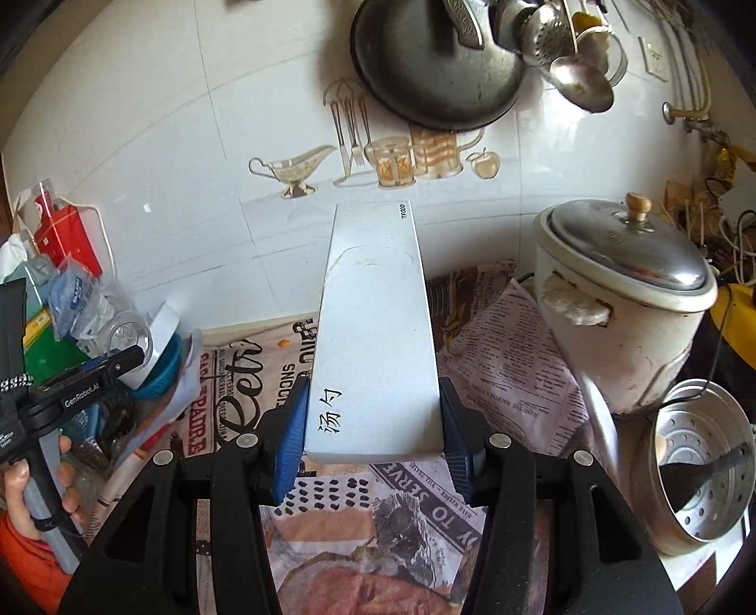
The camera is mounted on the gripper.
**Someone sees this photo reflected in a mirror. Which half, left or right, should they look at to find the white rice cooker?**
left

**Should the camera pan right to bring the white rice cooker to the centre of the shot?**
yes

